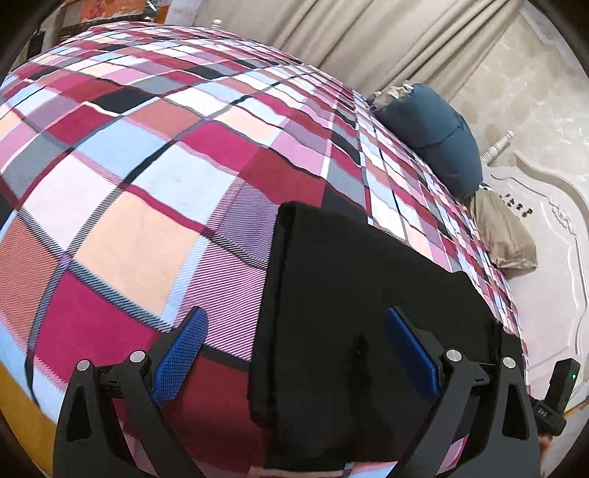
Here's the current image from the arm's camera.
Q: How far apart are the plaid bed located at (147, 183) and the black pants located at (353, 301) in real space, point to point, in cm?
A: 15.9 cm.
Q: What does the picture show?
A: A gripper with blue pads is near a black garment lying on a bed with a colourful checked cover, with pillows and a white headboard behind.
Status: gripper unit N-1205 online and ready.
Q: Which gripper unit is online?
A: Unit N-1205
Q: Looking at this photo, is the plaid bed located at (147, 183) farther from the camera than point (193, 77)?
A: No.
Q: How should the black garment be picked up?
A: Pinch a fold or edge of the fabric gently and lift slowly so it doesn't drag the bed cover along.
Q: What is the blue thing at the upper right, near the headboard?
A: It's a dark blue pillow.
